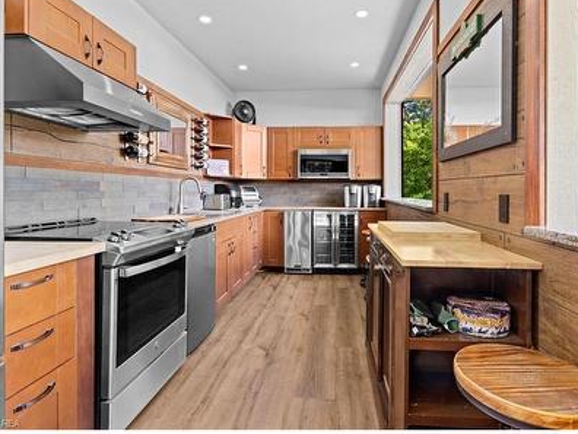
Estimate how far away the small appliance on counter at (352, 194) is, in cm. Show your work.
Edges: (353, 183), (353, 208)
True span ≈ 34.9 cm
Span in the image = 208 - 183 = 25 px
Focal length ≈ 370 px
Distance = focal length * true span / span in the image = 370 * 34.9 / 25 = 516.5 cm
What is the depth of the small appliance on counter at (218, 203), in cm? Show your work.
Edges: (202, 201), (231, 202)
True span ≈ 34.2 cm
Span in the image = sqrt((231 - 202)^2 + (202 - 201)^2) = 29 px
Distance = focal length * true span / span in the image = 370 * 34.2 / 29 = 436.3 cm
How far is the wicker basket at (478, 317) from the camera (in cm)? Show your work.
Edges: (446, 308), (511, 310)
True span ≈ 23.9 cm
Span in the image = sqrt((511 - 446)^2 + (310 - 308)^2) = 65 px
Distance = focal length * true span / span in the image = 370 * 23.9 / 65 = 136.0 cm
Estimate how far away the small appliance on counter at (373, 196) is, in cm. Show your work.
Edges: (371, 184), (371, 208)
True span ≈ 34.4 cm
Span in the image = 208 - 184 = 24 px
Distance = focal length * true span / span in the image = 370 * 34.4 / 24 = 530.3 cm
